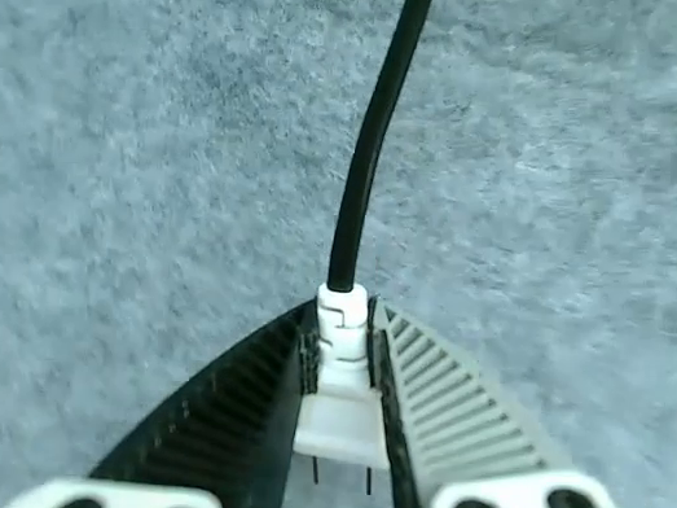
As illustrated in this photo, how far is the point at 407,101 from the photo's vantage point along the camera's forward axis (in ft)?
0.451

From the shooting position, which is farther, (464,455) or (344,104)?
(344,104)

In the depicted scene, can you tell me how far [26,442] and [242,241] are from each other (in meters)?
0.095

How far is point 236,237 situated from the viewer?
0.503 feet

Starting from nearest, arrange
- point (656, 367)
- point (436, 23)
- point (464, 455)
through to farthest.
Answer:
point (464, 455)
point (436, 23)
point (656, 367)

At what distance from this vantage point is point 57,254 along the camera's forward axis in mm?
161

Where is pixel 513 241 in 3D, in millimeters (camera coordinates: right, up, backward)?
(44, 3, -145)

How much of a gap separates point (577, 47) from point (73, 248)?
0.137 meters

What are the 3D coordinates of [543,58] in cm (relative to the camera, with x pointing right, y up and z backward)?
(4.7, 4.4, -13.1)

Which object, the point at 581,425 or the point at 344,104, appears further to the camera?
the point at 581,425

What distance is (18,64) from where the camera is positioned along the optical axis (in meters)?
0.146

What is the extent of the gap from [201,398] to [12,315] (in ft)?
0.324

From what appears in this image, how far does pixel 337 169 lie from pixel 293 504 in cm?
10.2

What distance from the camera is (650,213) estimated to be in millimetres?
139

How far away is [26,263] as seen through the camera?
0.534 feet

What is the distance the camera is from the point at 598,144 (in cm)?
13.6

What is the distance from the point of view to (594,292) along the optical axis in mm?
147
